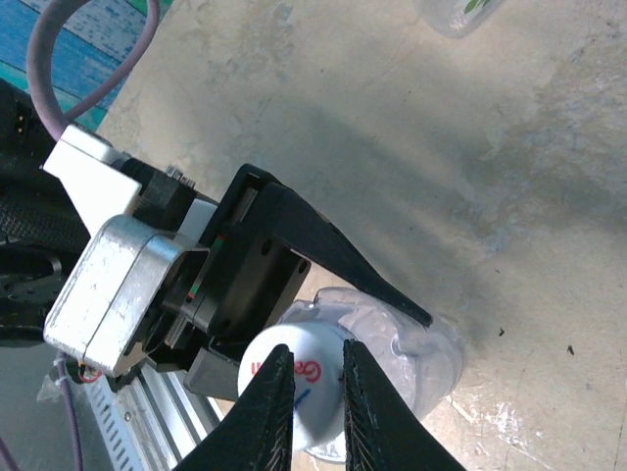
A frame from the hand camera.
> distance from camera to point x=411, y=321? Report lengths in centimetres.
15.2 centimetres
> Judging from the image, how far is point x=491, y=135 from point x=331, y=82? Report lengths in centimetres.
15.4 centimetres
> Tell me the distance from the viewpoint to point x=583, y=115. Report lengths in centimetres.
23.9 centimetres
